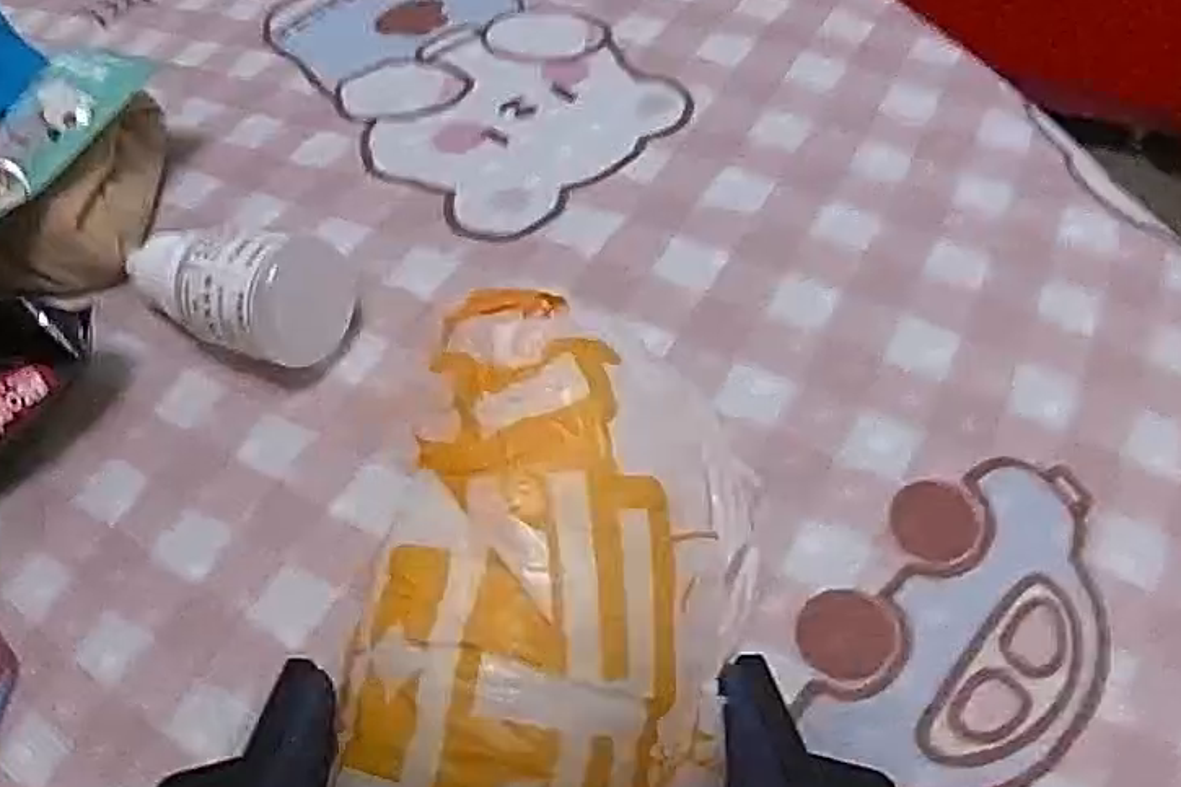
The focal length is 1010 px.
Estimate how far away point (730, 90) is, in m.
0.227
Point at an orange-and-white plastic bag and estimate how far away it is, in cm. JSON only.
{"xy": [538, 732], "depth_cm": 10.3}
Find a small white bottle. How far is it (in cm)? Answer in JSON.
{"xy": [261, 284], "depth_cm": 17.5}
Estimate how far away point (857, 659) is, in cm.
14.5
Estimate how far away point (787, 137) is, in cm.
21.5
